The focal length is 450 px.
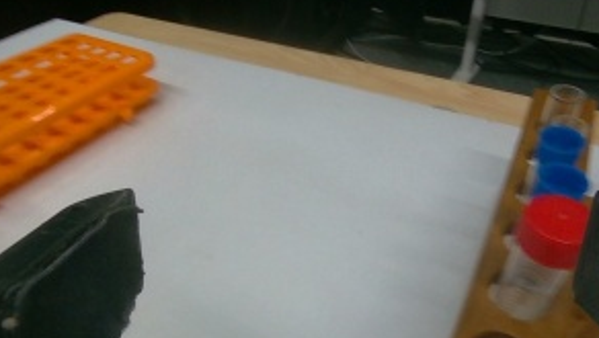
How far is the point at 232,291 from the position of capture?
269 millimetres

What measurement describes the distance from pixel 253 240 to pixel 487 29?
6.689 feet

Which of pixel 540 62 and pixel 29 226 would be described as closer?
pixel 29 226

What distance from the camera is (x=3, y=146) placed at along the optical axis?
329mm

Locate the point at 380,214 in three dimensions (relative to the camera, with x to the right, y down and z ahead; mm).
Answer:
(58, 32, 314)

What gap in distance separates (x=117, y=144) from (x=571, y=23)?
1596 mm

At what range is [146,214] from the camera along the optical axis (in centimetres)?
32.5

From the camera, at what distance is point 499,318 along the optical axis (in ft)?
0.49

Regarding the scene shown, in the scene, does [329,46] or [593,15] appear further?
[329,46]

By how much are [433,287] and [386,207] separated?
73mm

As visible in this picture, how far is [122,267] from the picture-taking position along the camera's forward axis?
7.8cm

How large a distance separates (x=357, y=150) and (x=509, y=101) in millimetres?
199

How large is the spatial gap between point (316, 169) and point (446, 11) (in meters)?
1.94

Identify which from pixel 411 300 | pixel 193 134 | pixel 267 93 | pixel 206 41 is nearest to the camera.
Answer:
pixel 411 300

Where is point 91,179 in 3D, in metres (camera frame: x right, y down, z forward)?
(-0.166, 0.008, 0.358)

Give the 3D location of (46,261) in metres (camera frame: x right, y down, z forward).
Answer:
(-0.035, 0.013, 0.062)

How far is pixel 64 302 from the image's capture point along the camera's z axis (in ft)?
0.21

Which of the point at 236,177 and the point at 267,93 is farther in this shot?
the point at 267,93

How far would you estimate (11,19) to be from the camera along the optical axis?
115.1 cm

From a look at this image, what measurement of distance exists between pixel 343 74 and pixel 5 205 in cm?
35.7

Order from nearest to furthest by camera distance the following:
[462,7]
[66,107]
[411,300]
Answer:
[411,300], [66,107], [462,7]

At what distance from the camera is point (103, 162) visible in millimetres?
374

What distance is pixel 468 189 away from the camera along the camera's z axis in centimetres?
32.9
